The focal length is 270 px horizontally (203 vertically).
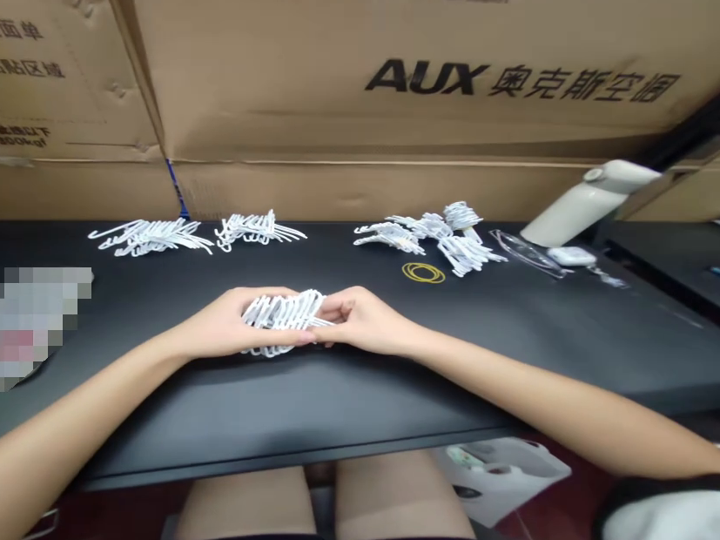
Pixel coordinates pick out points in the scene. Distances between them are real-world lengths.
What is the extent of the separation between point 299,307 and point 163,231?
251 mm

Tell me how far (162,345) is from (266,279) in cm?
17.9

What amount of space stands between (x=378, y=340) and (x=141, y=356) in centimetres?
19.0

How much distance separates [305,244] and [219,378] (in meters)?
0.259

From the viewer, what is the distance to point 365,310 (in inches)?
10.10

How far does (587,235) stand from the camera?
60.4 cm

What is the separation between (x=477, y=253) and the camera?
0.427 m

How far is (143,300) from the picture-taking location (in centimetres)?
28.2

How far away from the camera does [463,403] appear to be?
0.276 metres

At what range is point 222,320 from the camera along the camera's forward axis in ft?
0.706

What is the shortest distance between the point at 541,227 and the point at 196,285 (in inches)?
22.92

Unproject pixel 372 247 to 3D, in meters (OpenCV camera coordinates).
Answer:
(0.016, -0.046, 0.446)

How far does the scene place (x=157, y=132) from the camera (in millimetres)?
278

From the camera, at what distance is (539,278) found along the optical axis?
48.6 centimetres

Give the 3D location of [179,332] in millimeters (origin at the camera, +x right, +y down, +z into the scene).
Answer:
(-145, 68, 199)

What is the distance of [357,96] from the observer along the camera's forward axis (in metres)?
0.299

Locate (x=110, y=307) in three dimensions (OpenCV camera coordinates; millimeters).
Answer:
(-287, 59, 266)
